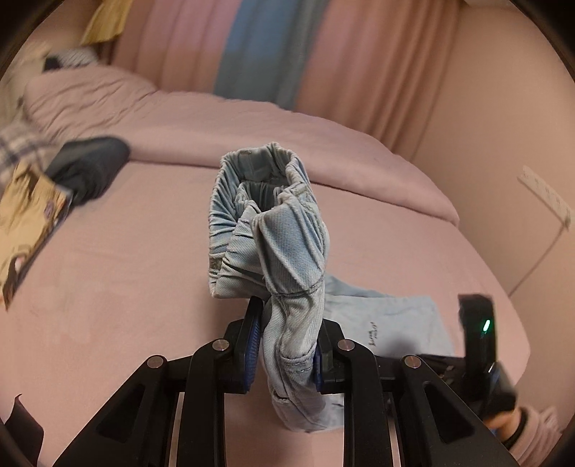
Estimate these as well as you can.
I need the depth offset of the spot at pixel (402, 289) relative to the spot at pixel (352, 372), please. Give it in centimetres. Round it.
29 cm.
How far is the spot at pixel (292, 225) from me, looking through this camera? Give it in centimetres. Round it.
8 cm.
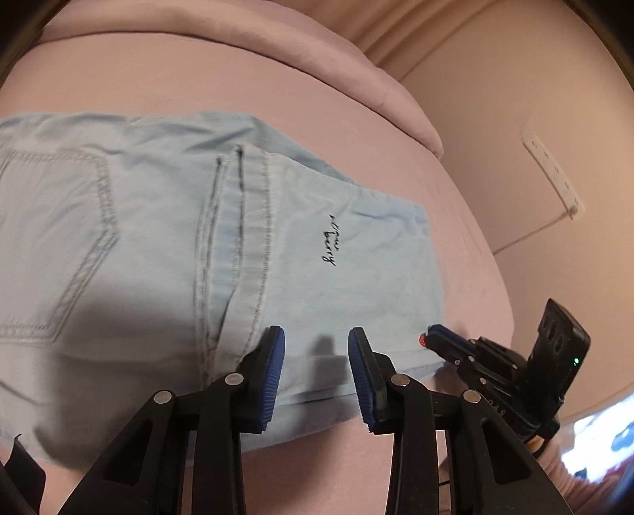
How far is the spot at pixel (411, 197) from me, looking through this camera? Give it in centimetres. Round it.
33 cm.
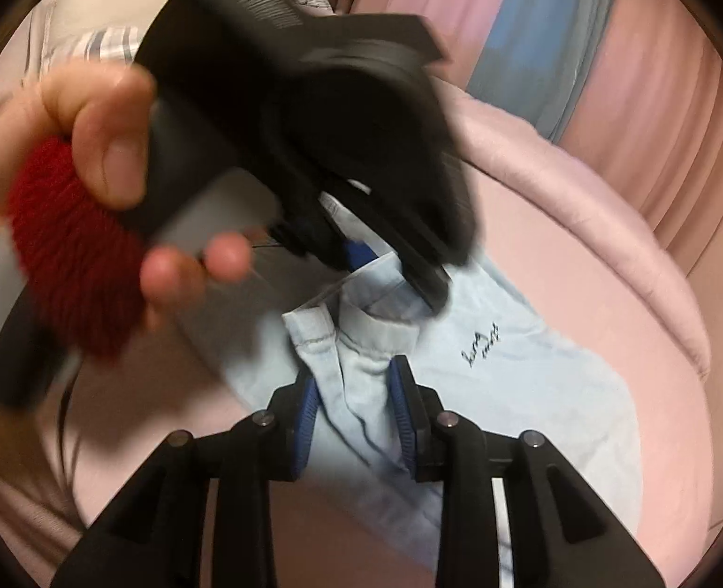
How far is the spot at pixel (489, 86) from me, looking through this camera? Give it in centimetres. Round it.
88 cm.
